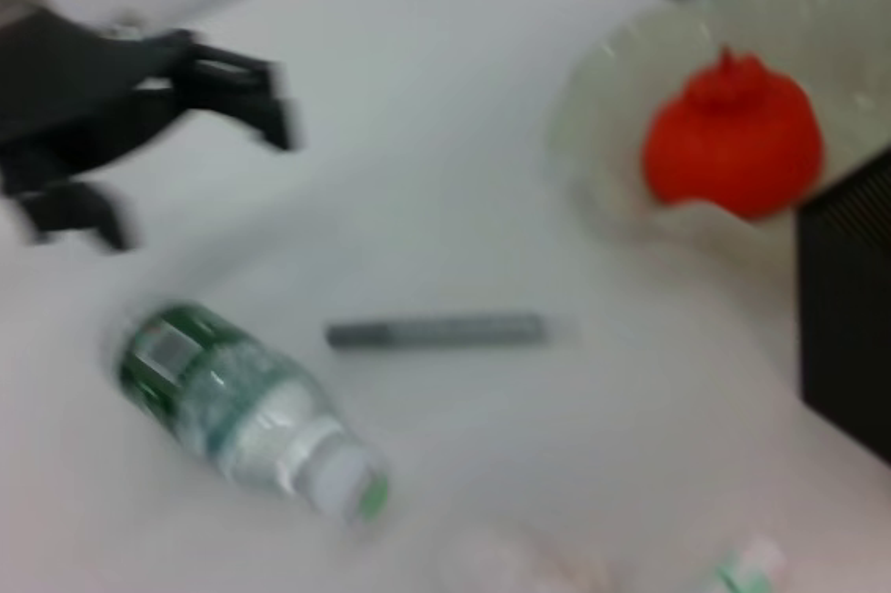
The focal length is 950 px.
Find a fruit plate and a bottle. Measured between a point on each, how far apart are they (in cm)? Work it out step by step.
Fruit plate: at (822, 33), depth ≈ 53.4 cm
Bottle: at (241, 405), depth ≈ 41.5 cm
Difference across the image ≈ 35.5 cm
Depth difference = 53.4 − 41.5 = 11.9 cm
Total distance = √(difference across the image² + depth difference²) = √(35.5² + 11.9²) = 37.4 cm
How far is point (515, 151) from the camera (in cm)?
58.7
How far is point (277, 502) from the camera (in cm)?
43.2
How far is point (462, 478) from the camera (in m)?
0.41
